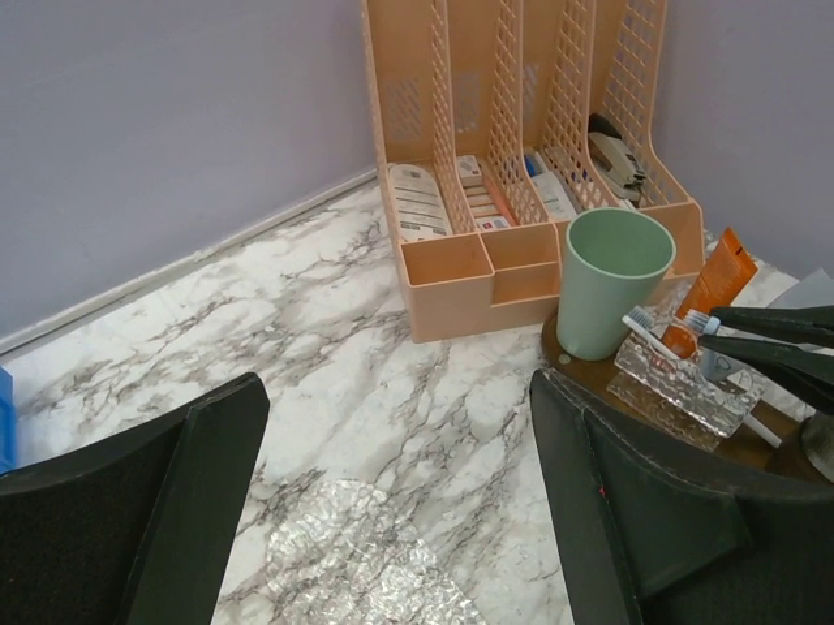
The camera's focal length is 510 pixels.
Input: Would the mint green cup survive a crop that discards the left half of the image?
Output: yes
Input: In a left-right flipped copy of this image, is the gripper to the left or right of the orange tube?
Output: right
